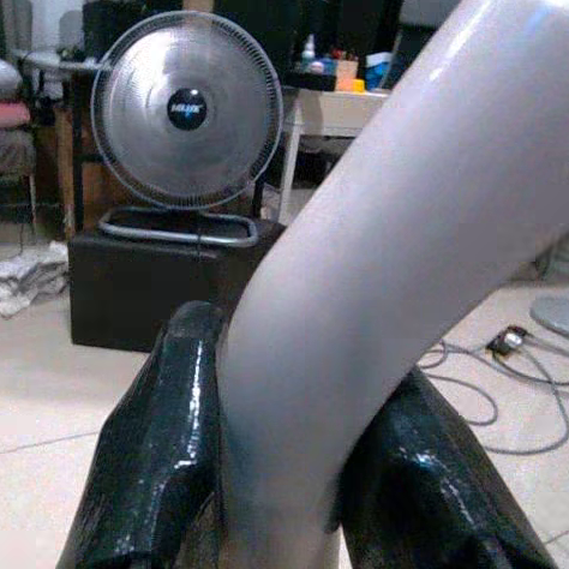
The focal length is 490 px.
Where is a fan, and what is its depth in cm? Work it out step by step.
Pixel: (186, 91)
Edges: (93, 119), (279, 134)
Size in pixels = √((279 - 93)² + (134 - 119)²) = 187 px
Physical size ≈ 40.4 cm
Depth = focal length × physical size / size in pixels = 490 × 40.4 / 187 = 105.9 cm
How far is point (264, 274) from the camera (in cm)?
6.4
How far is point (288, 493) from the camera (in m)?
0.065
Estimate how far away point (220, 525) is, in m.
0.056
